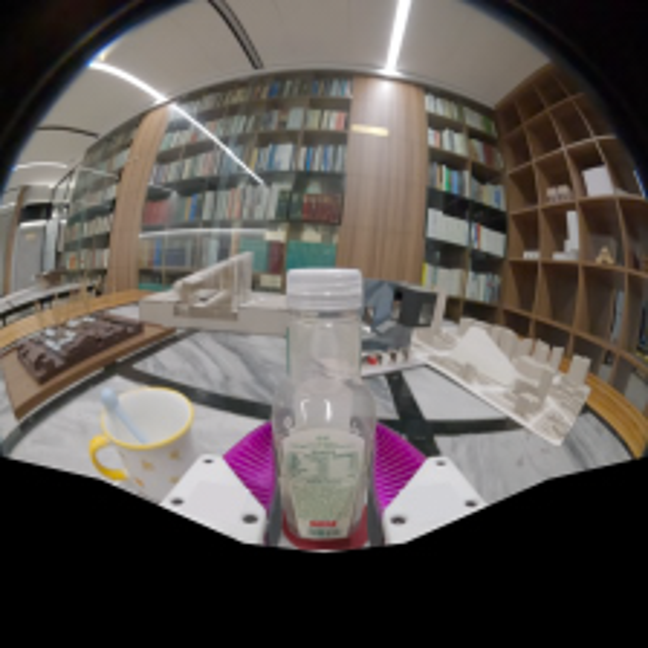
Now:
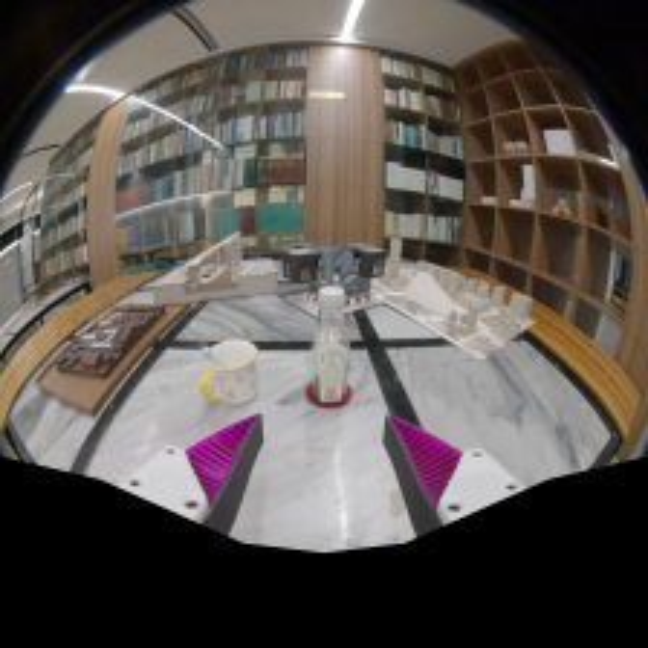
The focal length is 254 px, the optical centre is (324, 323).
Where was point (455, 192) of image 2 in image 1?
[496, 246]
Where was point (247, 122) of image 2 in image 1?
[286, 151]
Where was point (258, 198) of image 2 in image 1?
[290, 234]
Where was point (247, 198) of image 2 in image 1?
[278, 232]
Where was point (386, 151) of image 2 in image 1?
[428, 197]
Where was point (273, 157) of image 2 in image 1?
[309, 191]
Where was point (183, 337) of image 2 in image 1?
[143, 366]
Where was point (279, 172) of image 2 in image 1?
[314, 208]
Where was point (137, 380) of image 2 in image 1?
[66, 402]
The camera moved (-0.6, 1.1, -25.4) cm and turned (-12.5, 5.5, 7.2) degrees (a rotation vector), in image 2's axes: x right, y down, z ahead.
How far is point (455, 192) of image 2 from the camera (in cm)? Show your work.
In image 1: (496, 246)
Lens distortion: too large to triangulate
Depth by eye ≈ 215.4 cm
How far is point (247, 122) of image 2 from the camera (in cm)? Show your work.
In image 1: (286, 151)
Lens distortion: too large to triangulate
Depth by eye ≈ 176.2 cm
